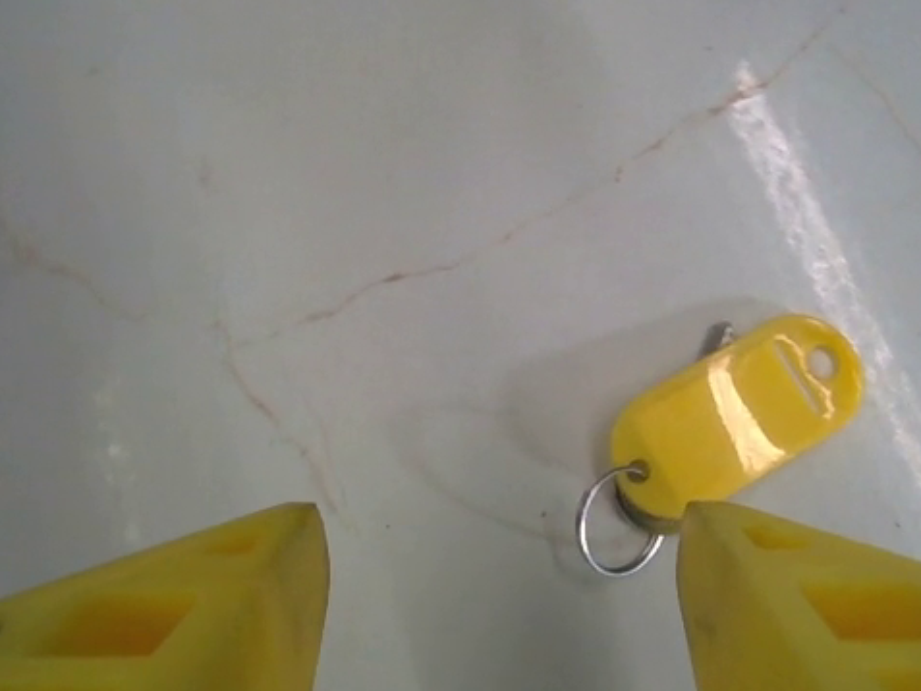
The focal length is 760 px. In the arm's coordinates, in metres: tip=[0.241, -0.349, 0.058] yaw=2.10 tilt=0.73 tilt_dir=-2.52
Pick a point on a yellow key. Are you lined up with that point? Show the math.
Yellow key: pixel (763, 398)
Spot straight below the gripper: (523, 523)
Error right in the image ≈ 0.042 m
Error up in the image ≈ 0.021 m
Image right, in the arm's axes = (cos(yaw), sin(yaw)) = (cos(2.10), sin(2.10)) = (-0.505, 0.863)
Image up, in the arm's axes = (-sin(yaw), cos(yaw)) = (-0.863, -0.505)
Move = error right · image right + error up · image up = 0.042 · (-0.505, 0.863) + 0.021 · (-0.863, -0.505) = (-0.039, 0.026) m
Goal = tip + move = (0.241, -0.349) + (-0.039, 0.026) = (0.202, -0.323) m
Length of the move = √((-0.039)² + 0.026²) = 0.047 m
Lined up (within 0.02 m)? 0.047 ≥ 0.02, so no
